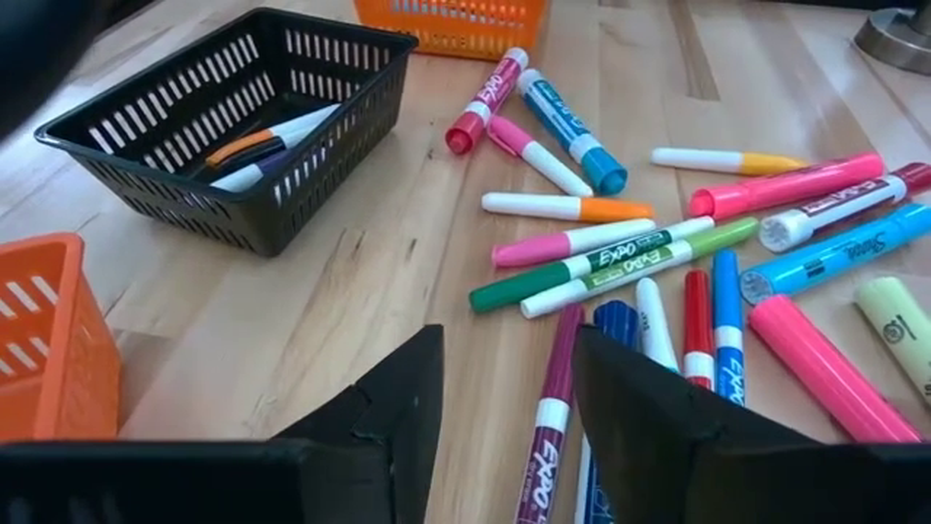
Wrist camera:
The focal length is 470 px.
Query: In a depth visualization where nearer surfaces are drawn brighter, which would appear darker, the purple marker near [557, 415] or the blue-capped marker near [605, 173]?
Result: The blue-capped marker.
Query: Pushed sideways the long way to the frame's border, which border does the dark blue EXPO pen near [616, 315] hit, right or left?
Result: Left.
Query: Left or right: which direction should I push the black basket near [285, 63] to close its gap with the photo's centre line?
Result: Right.
Query: Splitting the image down the middle and listing items per half, on which half's list, left or right, does the dark blue EXPO pen near [616, 315] appear?
Result: Right.
